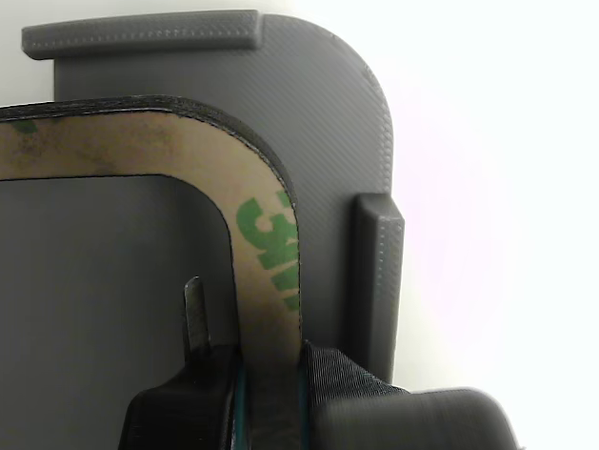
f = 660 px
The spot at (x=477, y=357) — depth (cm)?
23
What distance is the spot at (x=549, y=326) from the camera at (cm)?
23
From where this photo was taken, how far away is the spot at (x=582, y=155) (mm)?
207
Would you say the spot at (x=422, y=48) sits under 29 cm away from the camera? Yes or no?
Yes
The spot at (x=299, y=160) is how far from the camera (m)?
0.16
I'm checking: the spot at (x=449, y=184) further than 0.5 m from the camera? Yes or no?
No
